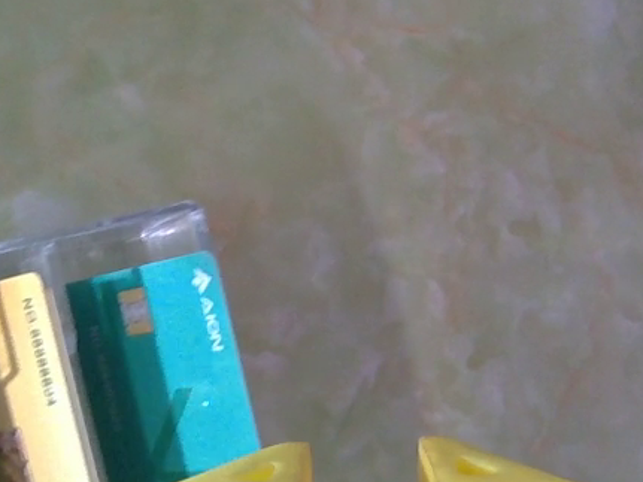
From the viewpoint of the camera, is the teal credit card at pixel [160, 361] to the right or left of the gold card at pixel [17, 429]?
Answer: right
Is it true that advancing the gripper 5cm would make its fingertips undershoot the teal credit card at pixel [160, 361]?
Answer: no
